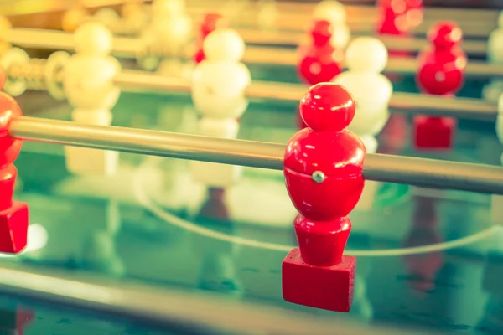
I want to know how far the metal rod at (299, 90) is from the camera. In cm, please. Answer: Maybe 64.8 cm.
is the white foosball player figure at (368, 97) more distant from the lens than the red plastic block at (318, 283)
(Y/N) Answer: Y
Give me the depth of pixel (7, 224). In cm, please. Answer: 54.1 cm, roughly.
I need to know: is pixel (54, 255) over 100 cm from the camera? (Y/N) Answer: N
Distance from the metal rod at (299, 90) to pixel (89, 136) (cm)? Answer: About 17.4 cm, straight-line.
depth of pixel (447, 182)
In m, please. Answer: That's 0.455 m.
